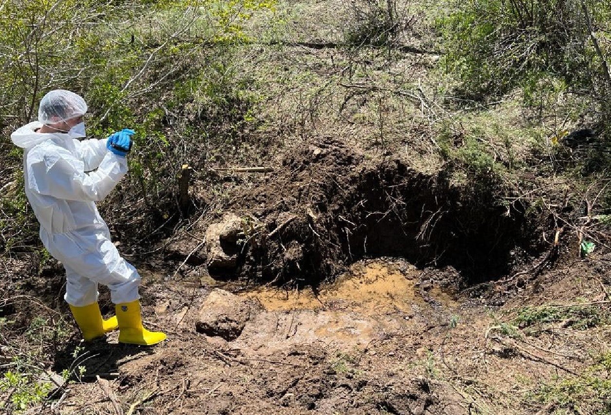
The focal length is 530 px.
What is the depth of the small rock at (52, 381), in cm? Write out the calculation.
Edge pixels: (41, 373), (55, 392)
Actual span ~ 13.9 cm
Apparent span = sqrt((55 - 41)**2 + (392 - 373)**2) = 24 px
Distance = focal length * actual span / apparent span = 530 * 13.9 / 24 = 307.0 cm
